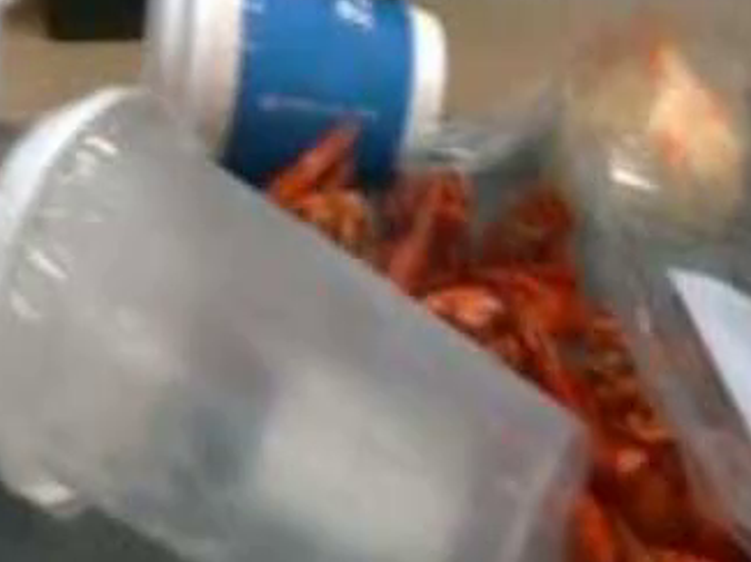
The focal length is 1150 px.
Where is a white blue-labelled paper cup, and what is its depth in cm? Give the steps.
Pixel: (262, 47)
Edges: (146, 11), (427, 135)
Apparent size = sqrt((427 - 146)^2 + (135 - 11)^2) = 307 px
Actual size: about 12.6 cm
Depth = focal length * actual size / apparent size = 1150 * 12.6 / 307 = 47.2 cm
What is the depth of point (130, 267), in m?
0.264
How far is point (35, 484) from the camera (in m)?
0.286
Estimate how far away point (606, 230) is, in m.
0.368
